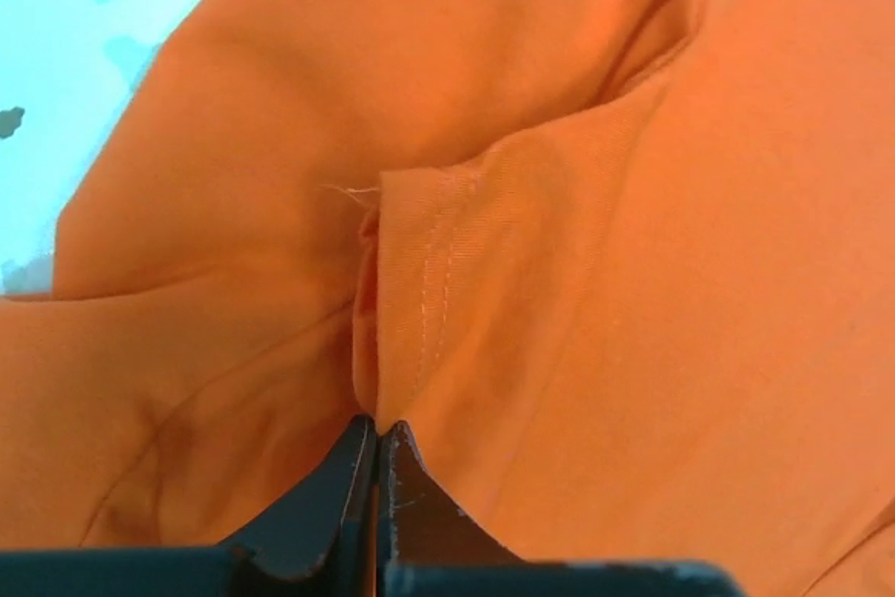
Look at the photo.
1. Lateral shift needed to align the end effector with the orange cloth at pixel (551, 211)? I need it in centimeters. Round it. Tell me briefly.
About 4 centimetres to the right.
2. How far must you still advance to be level with the orange cloth at pixel (551, 211)? I need it in centimeters. Round it. Tell me briefly.
4 centimetres along the approach axis.
